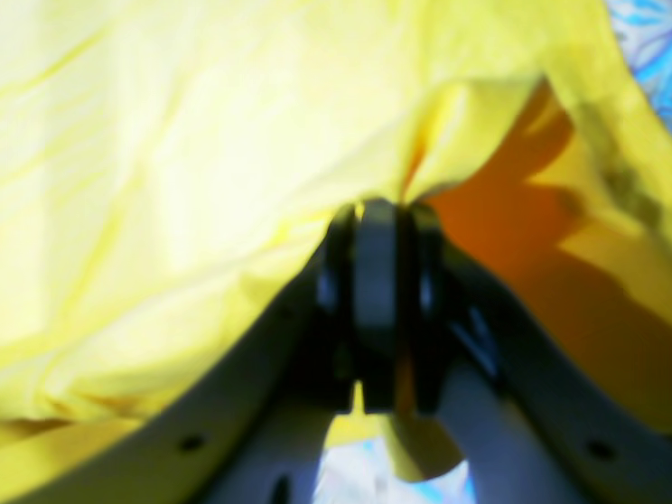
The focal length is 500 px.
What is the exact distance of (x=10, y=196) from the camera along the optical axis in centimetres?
36.7

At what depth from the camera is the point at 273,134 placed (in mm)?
282

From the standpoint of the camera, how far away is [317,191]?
0.806ft

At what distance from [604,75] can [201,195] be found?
0.717 feet

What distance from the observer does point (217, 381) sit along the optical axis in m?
0.071

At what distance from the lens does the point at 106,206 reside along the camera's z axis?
1.088 ft

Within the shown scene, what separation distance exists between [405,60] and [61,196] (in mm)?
242

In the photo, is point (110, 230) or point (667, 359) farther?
point (110, 230)

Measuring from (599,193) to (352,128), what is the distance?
0.424 feet

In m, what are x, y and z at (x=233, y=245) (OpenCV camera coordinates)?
(-0.054, -0.003, 0.277)

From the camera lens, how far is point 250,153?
11.35 inches

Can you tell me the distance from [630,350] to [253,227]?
0.623 ft

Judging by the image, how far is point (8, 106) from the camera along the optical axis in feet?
1.318

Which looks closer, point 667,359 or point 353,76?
point 667,359

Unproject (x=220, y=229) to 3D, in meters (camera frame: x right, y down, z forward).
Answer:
(-0.063, -0.012, 0.288)

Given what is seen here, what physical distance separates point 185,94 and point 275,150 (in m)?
0.079

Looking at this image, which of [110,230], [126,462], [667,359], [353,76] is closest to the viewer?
[126,462]

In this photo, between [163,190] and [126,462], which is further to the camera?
[163,190]

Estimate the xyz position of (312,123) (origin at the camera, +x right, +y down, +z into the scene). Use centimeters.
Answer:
(-1.2, -6.9, 27.1)

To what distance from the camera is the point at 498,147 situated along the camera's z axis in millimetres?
188

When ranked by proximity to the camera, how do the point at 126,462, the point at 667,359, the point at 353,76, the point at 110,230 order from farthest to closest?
the point at 110,230
the point at 353,76
the point at 667,359
the point at 126,462

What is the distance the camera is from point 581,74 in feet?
0.638
